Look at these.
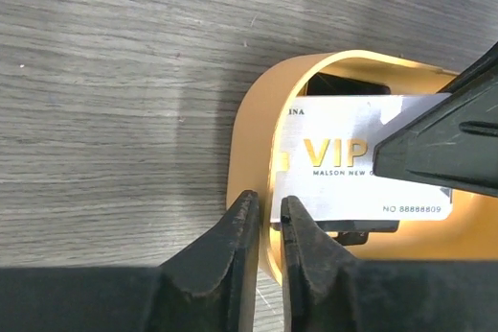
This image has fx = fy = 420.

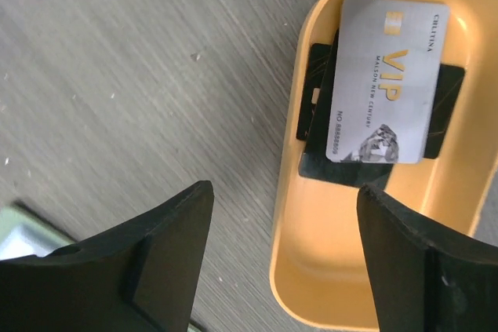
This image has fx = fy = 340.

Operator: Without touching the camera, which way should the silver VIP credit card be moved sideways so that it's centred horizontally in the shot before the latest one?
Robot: Left
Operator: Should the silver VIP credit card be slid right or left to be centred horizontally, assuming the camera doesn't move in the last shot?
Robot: Left
